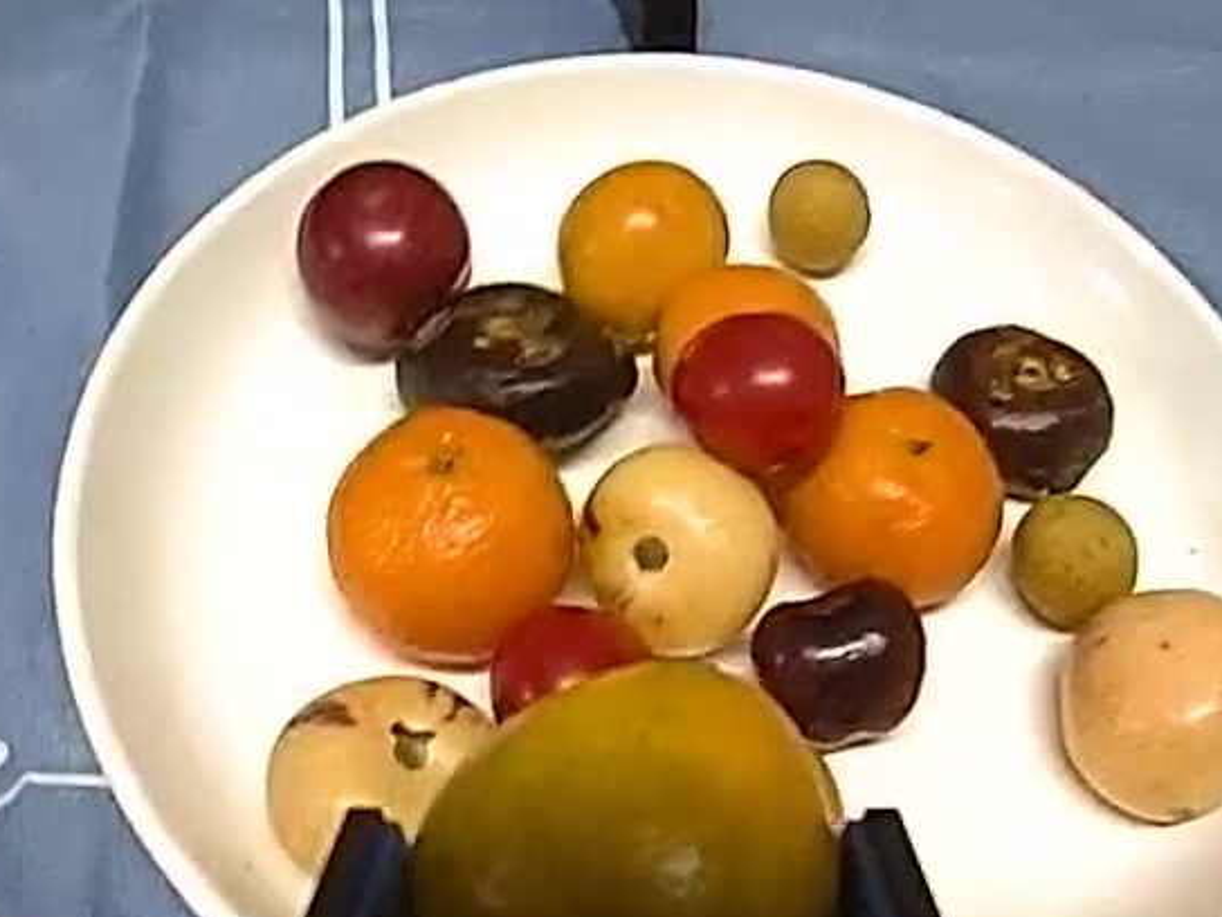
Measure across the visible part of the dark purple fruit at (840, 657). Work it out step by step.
True span ~ 2.8 cm
Endpoints: (820, 594), (868, 739)
Apparent span = sqrt((868 - 820)**2 + (739 - 594)**2) = 153 px
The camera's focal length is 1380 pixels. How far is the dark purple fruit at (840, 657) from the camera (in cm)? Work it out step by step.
Distance from the camera = focal length * true span / apparent span = 1380 * 2.8 / 153 = 25.3 cm
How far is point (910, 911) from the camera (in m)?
0.10
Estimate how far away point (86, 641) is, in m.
0.23
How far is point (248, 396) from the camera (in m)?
0.28
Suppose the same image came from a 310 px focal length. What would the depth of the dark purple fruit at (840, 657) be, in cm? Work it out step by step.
Distance from the camera = focal length * true span / apparent span = 310 * 2.8 / 153 = 5.7 cm
